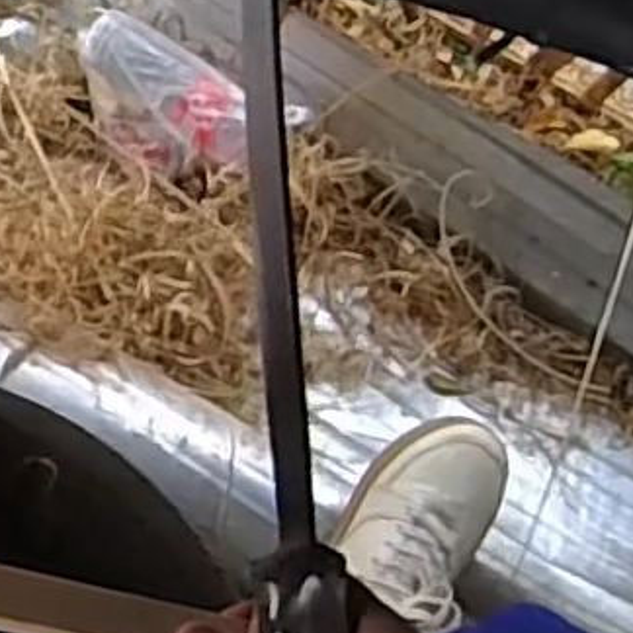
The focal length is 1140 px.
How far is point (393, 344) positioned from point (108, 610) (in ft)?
2.419

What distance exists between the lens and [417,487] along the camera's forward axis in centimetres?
91.4

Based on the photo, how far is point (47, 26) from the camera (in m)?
1.135

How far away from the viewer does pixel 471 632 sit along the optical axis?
2.704 ft

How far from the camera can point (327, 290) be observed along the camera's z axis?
3.707ft

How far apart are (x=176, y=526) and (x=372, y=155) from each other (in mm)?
497

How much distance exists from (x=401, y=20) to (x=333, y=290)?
32.4cm

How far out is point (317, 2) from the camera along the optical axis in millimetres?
1232

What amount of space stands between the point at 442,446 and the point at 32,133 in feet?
1.612

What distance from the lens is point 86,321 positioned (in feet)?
3.303

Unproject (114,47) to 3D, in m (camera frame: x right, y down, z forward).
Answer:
(-0.194, -0.259, 1.067)

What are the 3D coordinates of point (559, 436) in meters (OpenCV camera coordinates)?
(0.224, 0.110, 1.135)

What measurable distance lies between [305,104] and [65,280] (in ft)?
1.009

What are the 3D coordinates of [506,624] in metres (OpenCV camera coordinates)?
(0.125, 0.207, 0.823)

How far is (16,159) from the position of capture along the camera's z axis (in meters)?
1.085

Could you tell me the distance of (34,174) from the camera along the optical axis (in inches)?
42.19

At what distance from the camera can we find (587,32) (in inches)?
26.44
